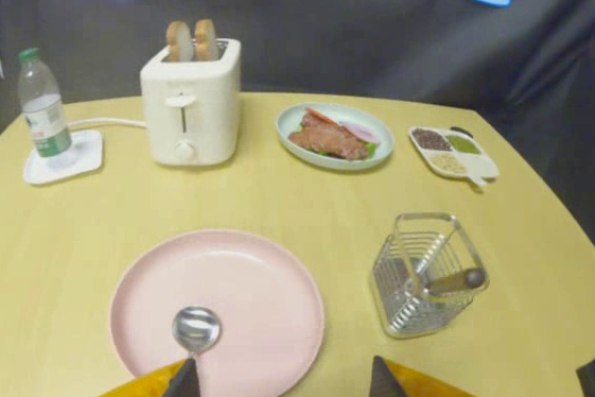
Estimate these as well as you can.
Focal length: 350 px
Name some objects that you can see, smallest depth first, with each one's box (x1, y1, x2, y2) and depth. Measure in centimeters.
metal spoon: [172, 306, 222, 356]; 29.9 cm
metal wire basket: [371, 212, 488, 338]; 35.3 cm
green plastic bottle: [18, 48, 72, 157]; 35.6 cm
white toaster: [140, 39, 242, 166]; 39.7 cm
bread slice: [165, 21, 194, 62]; 39.8 cm
bread slice: [195, 19, 220, 62]; 41.2 cm
sliced meat: [288, 115, 369, 160]; 52.4 cm
white divided tray: [408, 127, 500, 189]; 56.8 cm
light blue plate: [276, 102, 395, 171]; 58.0 cm

